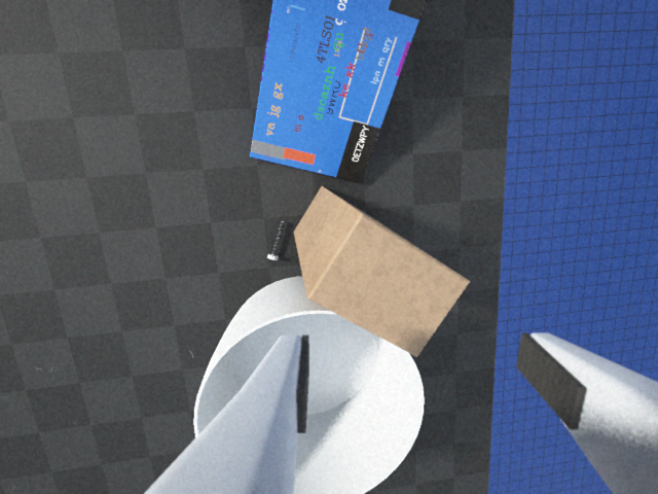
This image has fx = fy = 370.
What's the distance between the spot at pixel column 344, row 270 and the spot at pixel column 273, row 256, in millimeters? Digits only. 116
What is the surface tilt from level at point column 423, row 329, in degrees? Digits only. 0
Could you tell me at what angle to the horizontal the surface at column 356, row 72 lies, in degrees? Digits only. 24
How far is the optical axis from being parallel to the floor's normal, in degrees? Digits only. 16
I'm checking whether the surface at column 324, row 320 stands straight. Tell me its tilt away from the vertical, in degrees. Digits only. 90
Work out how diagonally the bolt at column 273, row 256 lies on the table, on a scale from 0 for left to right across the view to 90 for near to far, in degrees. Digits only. 73
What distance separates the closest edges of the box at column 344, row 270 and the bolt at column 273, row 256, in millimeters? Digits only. 7
